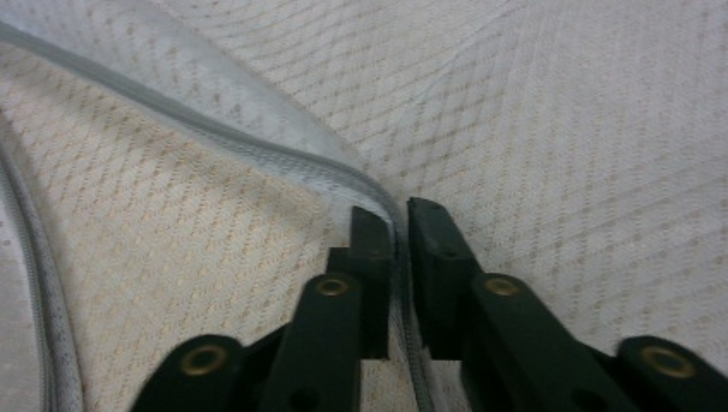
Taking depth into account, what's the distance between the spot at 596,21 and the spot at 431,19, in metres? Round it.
0.07 m

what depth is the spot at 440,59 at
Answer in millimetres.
151 mm

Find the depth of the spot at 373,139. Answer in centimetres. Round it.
15 cm

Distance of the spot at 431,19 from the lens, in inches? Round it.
6 in

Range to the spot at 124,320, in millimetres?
110 mm

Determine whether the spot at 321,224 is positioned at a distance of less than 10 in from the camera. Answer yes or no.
Yes

